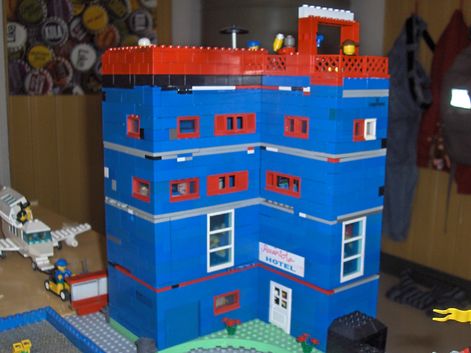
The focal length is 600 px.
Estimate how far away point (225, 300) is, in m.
0.587
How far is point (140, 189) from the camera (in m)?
0.535
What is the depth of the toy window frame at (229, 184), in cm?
56.9
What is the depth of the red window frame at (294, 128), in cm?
54.7
